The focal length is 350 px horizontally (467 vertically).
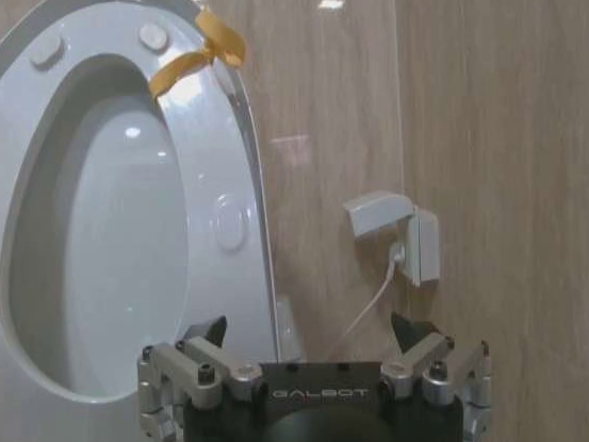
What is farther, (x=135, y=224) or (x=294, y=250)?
(x=294, y=250)

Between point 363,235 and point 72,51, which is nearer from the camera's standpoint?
point 72,51

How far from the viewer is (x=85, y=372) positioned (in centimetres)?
40.7

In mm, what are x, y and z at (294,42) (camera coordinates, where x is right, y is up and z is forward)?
(1, 270, 695)

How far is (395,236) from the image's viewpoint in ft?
2.22

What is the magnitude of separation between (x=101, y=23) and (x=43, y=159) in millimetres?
143

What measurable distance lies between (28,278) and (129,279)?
0.346ft

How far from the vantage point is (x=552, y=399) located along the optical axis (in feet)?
1.23

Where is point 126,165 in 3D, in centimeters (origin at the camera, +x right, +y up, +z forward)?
(-21.6, 5.3, 44.4)

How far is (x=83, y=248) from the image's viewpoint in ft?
1.42

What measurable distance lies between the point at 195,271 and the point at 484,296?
15.80 inches

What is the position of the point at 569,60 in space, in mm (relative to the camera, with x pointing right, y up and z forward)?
(267, 117, 329)

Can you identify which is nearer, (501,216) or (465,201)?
(501,216)

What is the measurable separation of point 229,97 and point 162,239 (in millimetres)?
157

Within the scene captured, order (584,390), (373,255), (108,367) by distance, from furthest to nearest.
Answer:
(373,255), (108,367), (584,390)

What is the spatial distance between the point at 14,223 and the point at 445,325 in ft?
2.10

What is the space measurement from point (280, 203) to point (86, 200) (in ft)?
1.14

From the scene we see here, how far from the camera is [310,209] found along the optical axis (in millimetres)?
690

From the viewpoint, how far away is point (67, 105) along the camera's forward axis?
16.66 inches

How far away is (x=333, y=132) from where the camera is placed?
0.69 m

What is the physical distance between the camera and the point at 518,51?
39.7 centimetres

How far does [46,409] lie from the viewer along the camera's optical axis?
1.108 feet

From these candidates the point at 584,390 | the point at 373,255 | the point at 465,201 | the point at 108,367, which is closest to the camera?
the point at 584,390
